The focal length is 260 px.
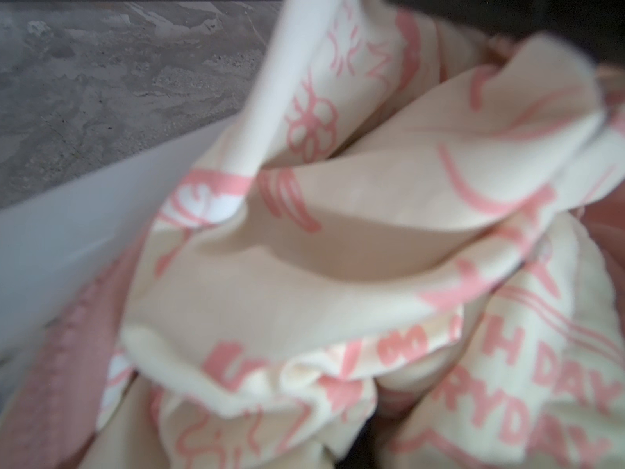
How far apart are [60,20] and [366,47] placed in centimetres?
17.1

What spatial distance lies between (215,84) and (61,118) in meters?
0.082

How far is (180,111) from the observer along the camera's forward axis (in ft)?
0.528

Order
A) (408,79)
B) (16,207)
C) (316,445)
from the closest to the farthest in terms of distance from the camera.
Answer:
(316,445) < (408,79) < (16,207)

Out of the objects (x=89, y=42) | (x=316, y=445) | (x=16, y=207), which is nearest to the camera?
(x=316, y=445)

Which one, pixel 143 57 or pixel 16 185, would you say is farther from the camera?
pixel 143 57

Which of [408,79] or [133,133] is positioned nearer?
[408,79]

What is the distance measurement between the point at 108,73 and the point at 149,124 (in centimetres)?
3.1

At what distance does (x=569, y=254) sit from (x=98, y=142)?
0.637ft

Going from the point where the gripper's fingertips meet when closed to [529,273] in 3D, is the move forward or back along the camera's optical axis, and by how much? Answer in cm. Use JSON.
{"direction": "back", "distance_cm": 3.6}

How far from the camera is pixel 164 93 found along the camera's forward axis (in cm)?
15.9

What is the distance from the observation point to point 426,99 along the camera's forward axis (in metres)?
0.065

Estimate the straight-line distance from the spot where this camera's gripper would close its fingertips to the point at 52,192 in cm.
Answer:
14.6

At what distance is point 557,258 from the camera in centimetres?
6.0

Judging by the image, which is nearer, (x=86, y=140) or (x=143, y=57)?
(x=86, y=140)

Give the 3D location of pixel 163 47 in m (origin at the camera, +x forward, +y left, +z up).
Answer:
(0.164, 0.090, 0.106)

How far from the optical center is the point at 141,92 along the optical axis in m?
0.153

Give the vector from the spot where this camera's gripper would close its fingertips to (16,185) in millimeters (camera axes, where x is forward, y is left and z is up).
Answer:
(27, 135, 73)

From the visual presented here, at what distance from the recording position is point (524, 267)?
0.192ft

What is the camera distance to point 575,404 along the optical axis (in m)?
0.055

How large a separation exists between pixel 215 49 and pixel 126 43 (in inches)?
1.98

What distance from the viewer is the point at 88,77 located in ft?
0.468

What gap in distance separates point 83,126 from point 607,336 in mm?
214

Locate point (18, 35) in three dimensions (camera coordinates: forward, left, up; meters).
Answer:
(0.133, 0.142, 0.090)

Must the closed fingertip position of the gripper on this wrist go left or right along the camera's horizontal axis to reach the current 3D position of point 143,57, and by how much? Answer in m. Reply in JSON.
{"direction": "left", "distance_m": 0.101}

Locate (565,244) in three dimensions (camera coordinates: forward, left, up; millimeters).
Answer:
(62, -62, -2)

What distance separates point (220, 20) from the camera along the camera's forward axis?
0.186m
